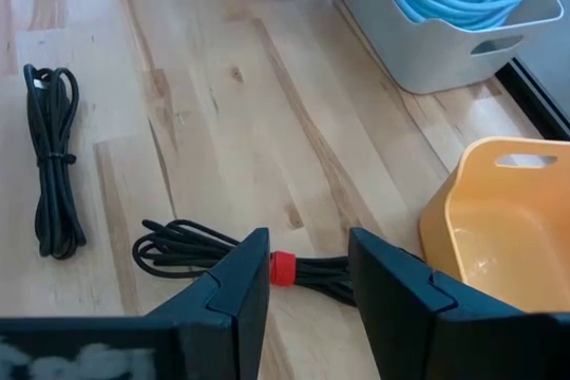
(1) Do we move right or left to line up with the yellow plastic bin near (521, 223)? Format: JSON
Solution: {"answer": "right"}
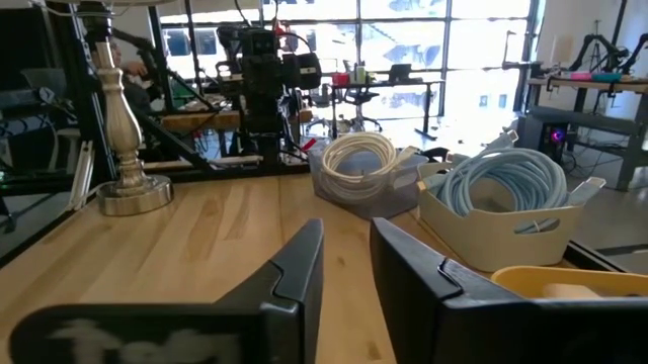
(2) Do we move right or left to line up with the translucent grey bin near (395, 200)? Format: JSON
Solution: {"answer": "right"}
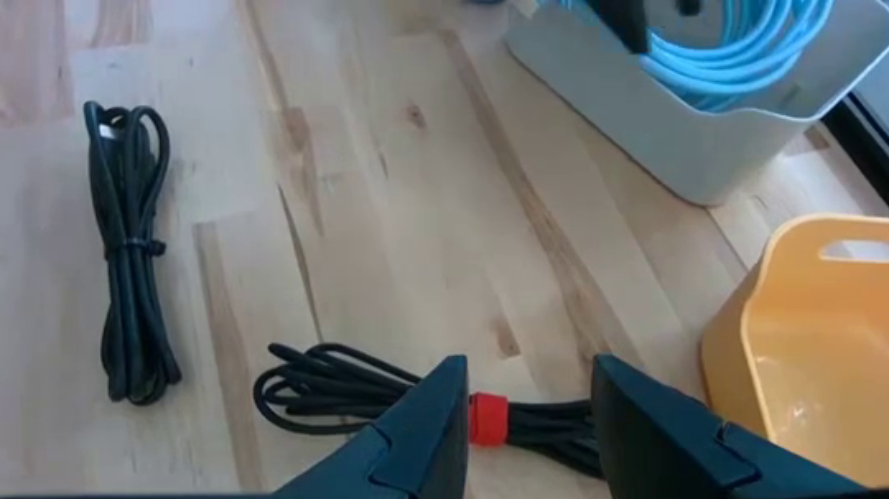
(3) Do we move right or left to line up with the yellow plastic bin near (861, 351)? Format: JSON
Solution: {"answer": "right"}
